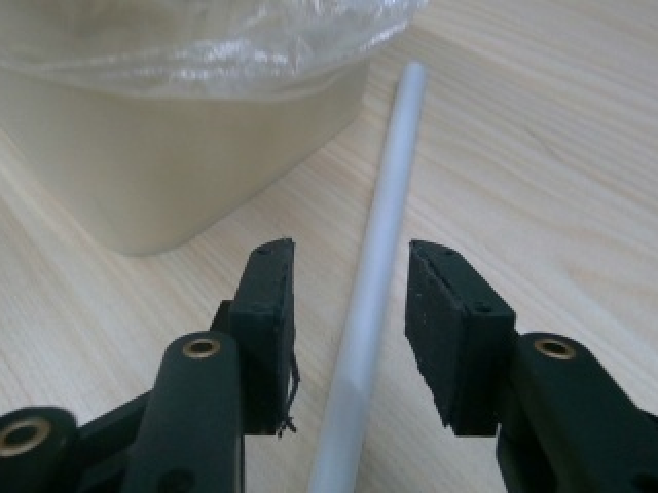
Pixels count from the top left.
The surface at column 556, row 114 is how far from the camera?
Close to 8.6 inches.
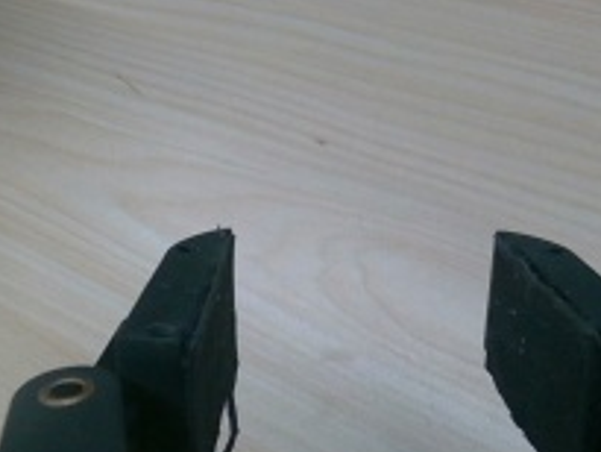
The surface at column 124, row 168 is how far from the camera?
Close to 9.5 inches.
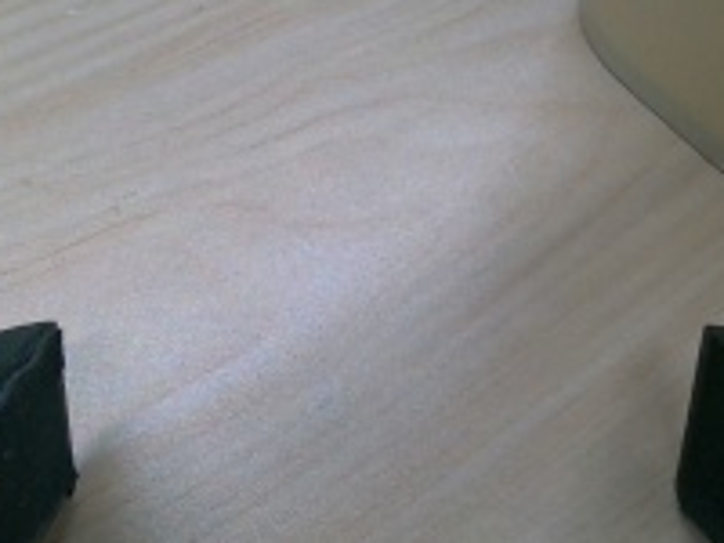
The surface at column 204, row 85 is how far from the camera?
Close to 7.4 inches.
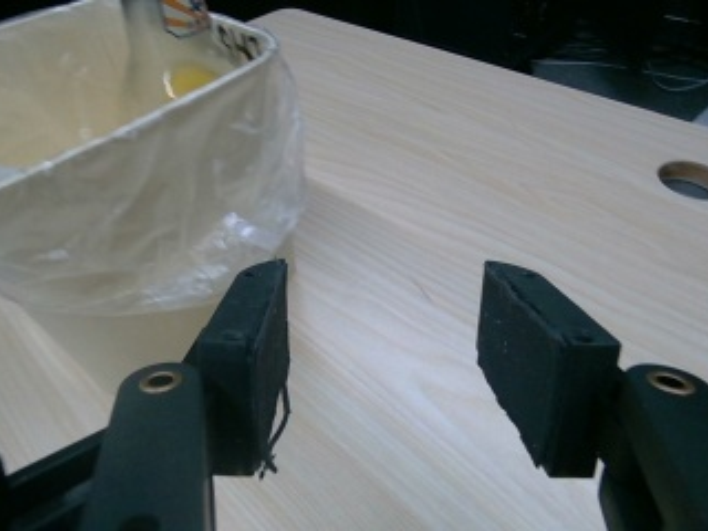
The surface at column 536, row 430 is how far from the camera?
Close to 3.1 inches.
